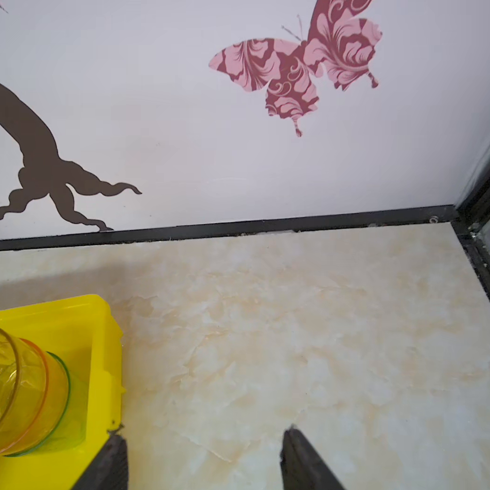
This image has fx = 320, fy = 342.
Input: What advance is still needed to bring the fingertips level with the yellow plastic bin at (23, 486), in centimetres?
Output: 13.9 centimetres.
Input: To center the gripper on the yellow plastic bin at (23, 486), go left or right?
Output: Left.
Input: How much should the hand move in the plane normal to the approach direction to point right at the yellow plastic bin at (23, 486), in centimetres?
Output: Left by 18.4 centimetres, down by 25.2 centimetres.
